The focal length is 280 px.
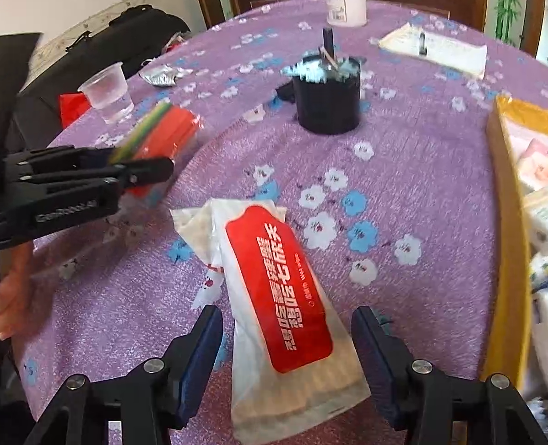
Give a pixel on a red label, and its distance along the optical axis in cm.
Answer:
[278,305], 13.0 cm

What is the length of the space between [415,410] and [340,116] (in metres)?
0.215

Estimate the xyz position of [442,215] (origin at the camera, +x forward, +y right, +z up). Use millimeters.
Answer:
(163, 112, 6)

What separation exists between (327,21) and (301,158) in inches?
19.06

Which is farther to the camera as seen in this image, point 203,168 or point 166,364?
point 203,168

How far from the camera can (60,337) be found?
0.471 feet

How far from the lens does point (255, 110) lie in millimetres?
266

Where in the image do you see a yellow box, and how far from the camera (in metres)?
(505,214), 0.132 metres

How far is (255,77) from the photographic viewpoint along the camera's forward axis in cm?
33.7

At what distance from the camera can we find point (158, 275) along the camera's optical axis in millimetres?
169

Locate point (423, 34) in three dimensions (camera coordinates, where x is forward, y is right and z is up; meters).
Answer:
(0.393, 0.280, 0.368)

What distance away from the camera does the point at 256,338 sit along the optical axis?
4.84 inches

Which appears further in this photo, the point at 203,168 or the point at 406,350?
the point at 203,168

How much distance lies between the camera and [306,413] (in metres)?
0.108

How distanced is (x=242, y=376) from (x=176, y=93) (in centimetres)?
37.6

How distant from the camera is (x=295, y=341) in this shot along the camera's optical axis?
12.4 centimetres

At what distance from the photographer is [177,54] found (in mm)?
489

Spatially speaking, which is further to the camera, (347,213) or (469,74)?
(469,74)

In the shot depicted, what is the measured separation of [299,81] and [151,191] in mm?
145
